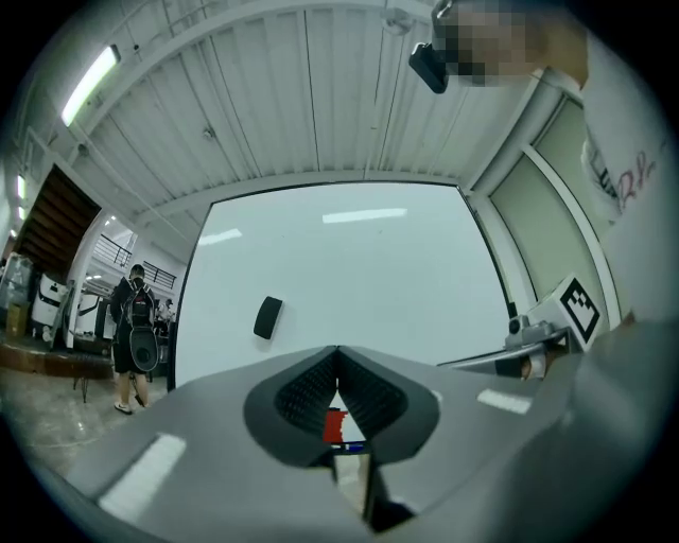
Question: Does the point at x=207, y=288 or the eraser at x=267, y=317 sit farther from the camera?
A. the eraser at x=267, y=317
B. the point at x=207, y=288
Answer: B.

